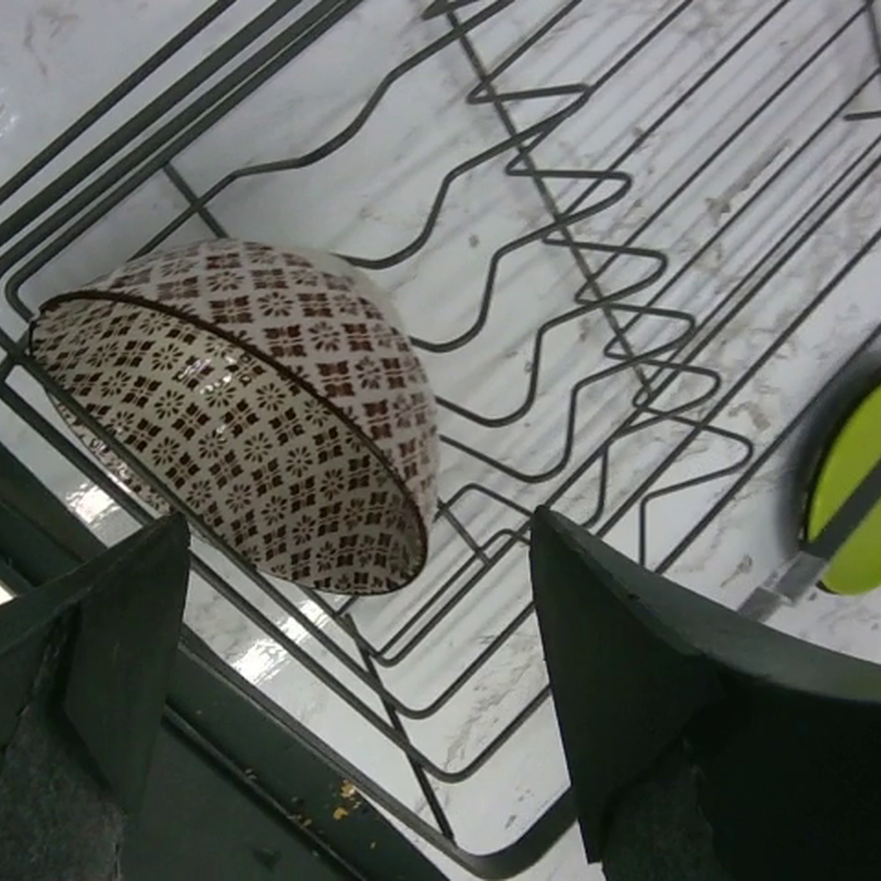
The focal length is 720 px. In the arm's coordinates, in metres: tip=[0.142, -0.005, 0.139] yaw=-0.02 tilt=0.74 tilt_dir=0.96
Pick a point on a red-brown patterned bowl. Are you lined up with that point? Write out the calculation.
Red-brown patterned bowl: at (274, 404)
Going straight down, the gripper lands at: (218, 423)
Error right in the picture ≈ 0.017 m
Error up in the picture ≈ 0.005 m
Picture right, in the arm's axes = (cos(yaw), sin(yaw)) = (cos(-0.02), sin(-0.02)) = (1.000, -0.020)
Picture up, in the arm's axes = (-sin(yaw), cos(yaw)) = (0.020, 1.000)
Move = error right · picture right + error up · picture up = 0.017 · (1.000, -0.020) + 0.005 · (0.020, 1.000) = (0.017, 0.005) m
New position = tip + move = (0.142, -0.005) + (0.017, 0.005) = (0.159, 0.000) m
Distance to move = √(0.017² + 0.005²) = 0.018 m
Lined up (within 0.02 m)? 0.018 < 0.02, so yes
